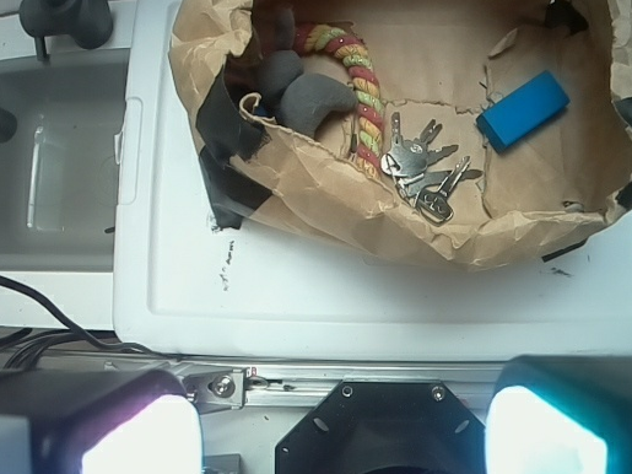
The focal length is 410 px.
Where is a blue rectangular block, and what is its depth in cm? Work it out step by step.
Pixel: (540, 98)
Endpoints: (487, 136), (559, 86)
Size in pixels = √((559 - 487)² + (136 - 86)²) = 88 px
Real size ≈ 6.3 cm
Depth = focal length × real size / size in pixels = 410 × 6.3 / 88 = 29.4 cm
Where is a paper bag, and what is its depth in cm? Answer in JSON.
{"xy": [462, 25], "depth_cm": 29.8}
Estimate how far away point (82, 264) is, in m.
0.32
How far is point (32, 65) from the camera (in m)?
0.35
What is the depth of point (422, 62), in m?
0.30
